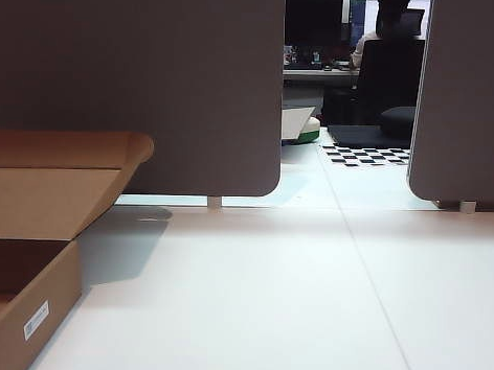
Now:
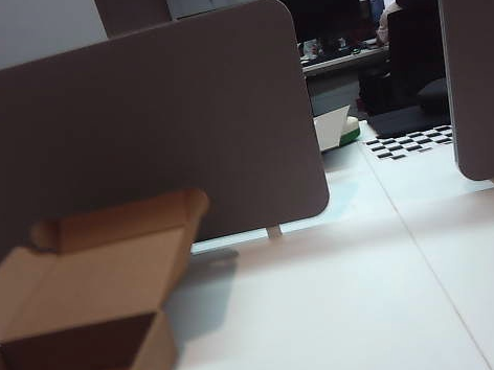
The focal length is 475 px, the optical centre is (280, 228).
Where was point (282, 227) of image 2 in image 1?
[223, 200]
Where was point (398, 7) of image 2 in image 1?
[376, 37]
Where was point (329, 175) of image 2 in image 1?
[282, 164]
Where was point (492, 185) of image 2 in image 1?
[434, 208]
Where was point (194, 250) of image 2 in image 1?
[124, 200]
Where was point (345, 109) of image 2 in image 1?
[310, 109]
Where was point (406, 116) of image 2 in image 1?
[365, 132]
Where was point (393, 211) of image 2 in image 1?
[337, 210]
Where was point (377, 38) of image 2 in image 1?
[350, 61]
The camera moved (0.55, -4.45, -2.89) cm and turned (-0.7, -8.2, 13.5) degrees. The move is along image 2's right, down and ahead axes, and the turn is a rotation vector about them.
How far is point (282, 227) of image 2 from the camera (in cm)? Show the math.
Same point in image 1: (223, 200)
Lens distortion: small
Without the rotation = (223, 200) rotated by (0.7, 8.2, -13.5) degrees = (285, 200)
Shift in y = 200 - 227 = -27 px
Pixels from centre = 200 - 228 = -28 px
Depth = (focal length * move down - pixels from centre * move ahead) / shift = (475 * (-4.45) - (-28) * (-2.89)) / (-27) = (-2113.75 - 80.92) / (-27) = -2194.67 / (-27) = 81.3 cm
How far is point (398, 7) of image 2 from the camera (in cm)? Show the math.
Same point in image 1: (376, 37)
Lens distortion: small
Without the rotation = (376, 37) rotated by (0.7, 8.2, -13.5) degrees = (399, -2)
Shift in y = -2 - 7 = -9 px, too small to triangulate
Estimated depth ~ 276.7 cm
